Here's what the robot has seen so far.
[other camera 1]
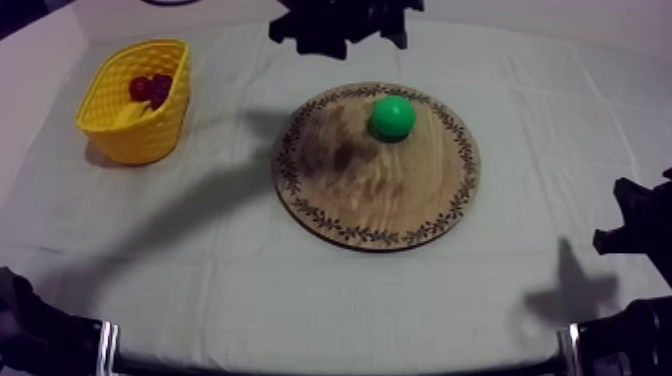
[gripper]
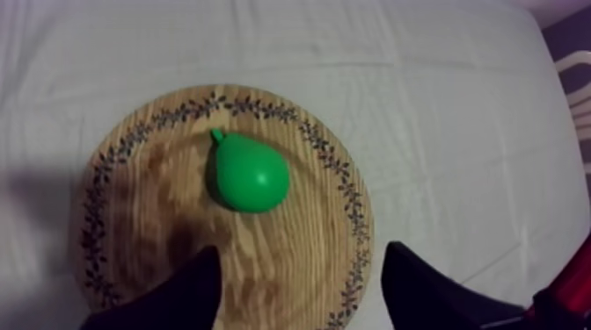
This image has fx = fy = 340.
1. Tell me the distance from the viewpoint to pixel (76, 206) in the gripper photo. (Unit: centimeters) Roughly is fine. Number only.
28
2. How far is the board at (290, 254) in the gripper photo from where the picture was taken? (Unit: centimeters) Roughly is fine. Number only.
35
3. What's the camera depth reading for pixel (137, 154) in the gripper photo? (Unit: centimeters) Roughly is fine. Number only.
31
